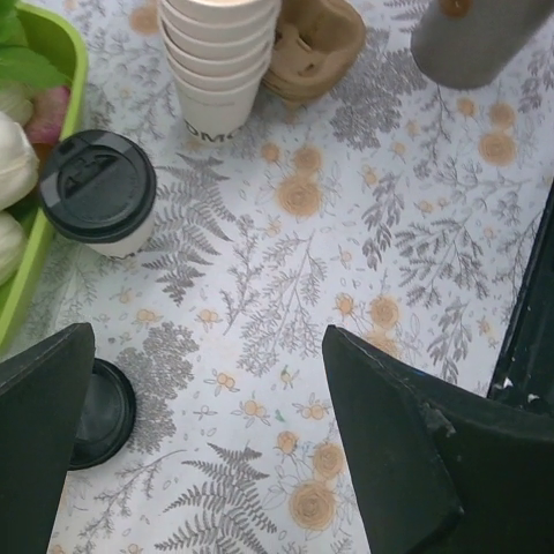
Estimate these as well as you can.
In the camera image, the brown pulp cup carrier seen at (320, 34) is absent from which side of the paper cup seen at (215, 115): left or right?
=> Left.
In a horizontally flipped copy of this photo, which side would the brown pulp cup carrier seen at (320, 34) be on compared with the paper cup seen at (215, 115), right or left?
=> Left.
